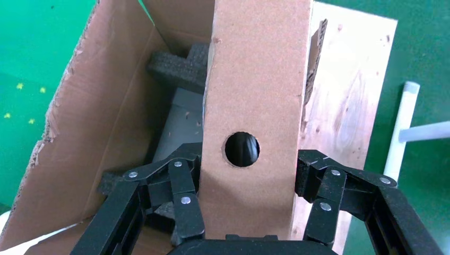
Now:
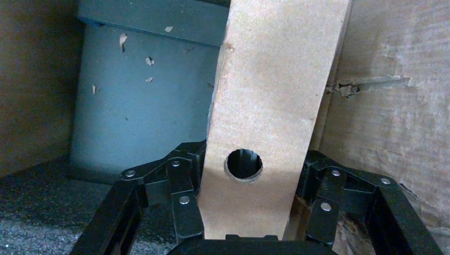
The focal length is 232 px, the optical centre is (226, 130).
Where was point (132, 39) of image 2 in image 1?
[191, 113]
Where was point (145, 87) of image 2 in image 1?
[194, 136]
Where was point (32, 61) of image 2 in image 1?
[146, 119]
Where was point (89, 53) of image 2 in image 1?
[171, 118]
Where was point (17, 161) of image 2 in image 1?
[130, 164]
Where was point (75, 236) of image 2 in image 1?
hidden
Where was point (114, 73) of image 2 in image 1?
[180, 128]
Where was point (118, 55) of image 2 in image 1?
[183, 120]
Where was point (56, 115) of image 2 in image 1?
[147, 144]
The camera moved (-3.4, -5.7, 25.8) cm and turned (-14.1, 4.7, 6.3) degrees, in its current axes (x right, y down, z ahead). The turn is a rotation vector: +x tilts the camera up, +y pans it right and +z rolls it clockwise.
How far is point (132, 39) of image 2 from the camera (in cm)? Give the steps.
Match in image 1: (191, 113)
Lens distortion: small
Corrected for the turn = (191, 113) rotated by (14.1, -4.7, -6.3) degrees = (164, 58)
Parallax in x = 164 - 132 = 32 px
Pixels from centre = 164 - 226 = -62 px
Depth = (focal length * move right - pixels from centre * move ahead) / parallax = (232 * (-3.4) - (-62) * 25.8) / 32 = (-788.8 - (-1599.6)) / 32 = 810.8 / 32 = 25.3 cm
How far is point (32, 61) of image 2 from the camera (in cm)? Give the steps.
Match in image 1: (146, 119)
Lens distortion: small
Corrected for the turn = (146, 119) rotated by (14.1, -4.7, -6.3) degrees = (116, 69)
Parallax in x = 116 - 32 = 84 px
Pixels from centre = 116 - 226 = -110 px
Depth = (focal length * move right - pixels from centre * move ahead) / parallax = (232 * (-3.4) - (-110) * 25.8) / 84 = (-788.8 - (-2838)) / 84 = 2049.2 / 84 = 24.4 cm
